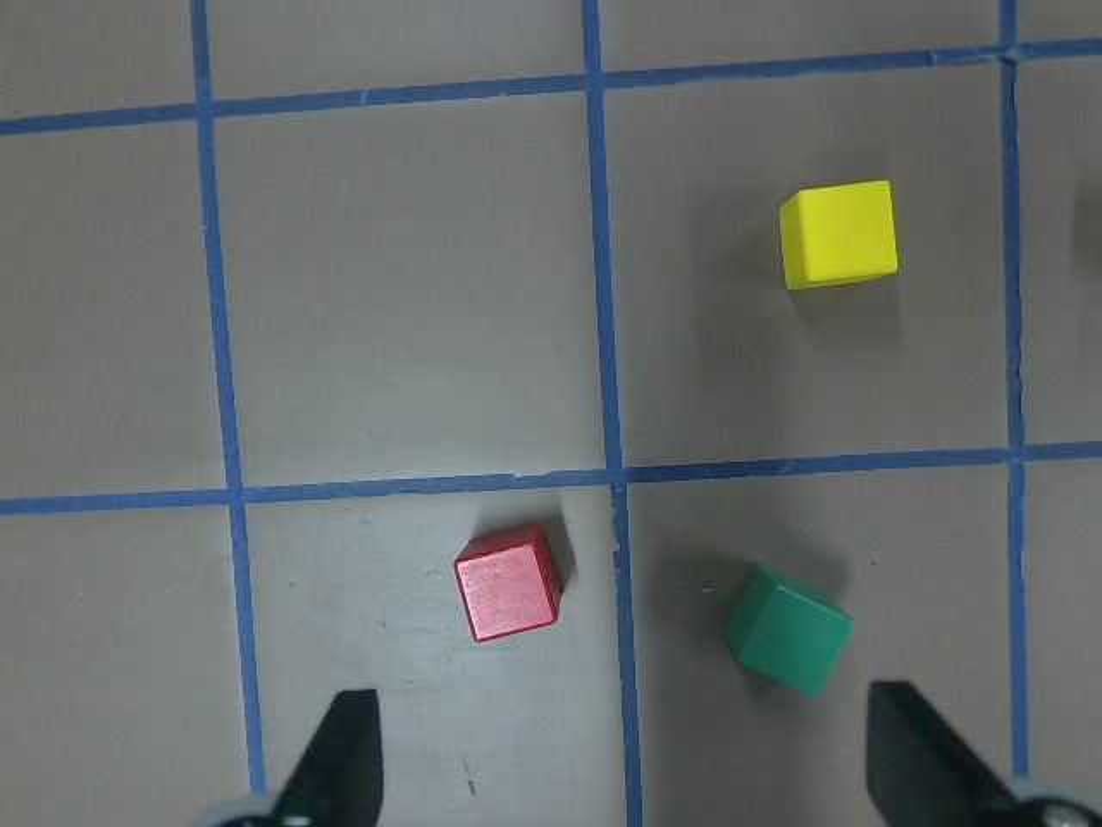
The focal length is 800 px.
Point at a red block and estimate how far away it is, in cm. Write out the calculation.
Pixel: (507, 576)
Opposite edges: (496, 534), (520, 631)
Span in the image = √((520 - 496)² + (631 - 534)²) = 100 px
True span ≈ 5.9 cm
Depth = focal length · true span / span in the image = 800 · 5.9 / 100 = 47.2 cm
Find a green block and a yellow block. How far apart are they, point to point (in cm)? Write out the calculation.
Green block: pixel (786, 633), depth ≈ 44.0 cm
Yellow block: pixel (835, 228), depth ≈ 42.6 cm
Offset across the image ≈ 22.1 cm
Depth offset = 44.0 - 42.6 = 1.4 cm
Total distance = √(offset across the image² + depth offset²) = √(22.1² + 1.4²) = 22.1 cm
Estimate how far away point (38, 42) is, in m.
0.48
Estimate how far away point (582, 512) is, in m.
0.49
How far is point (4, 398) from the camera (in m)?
0.49
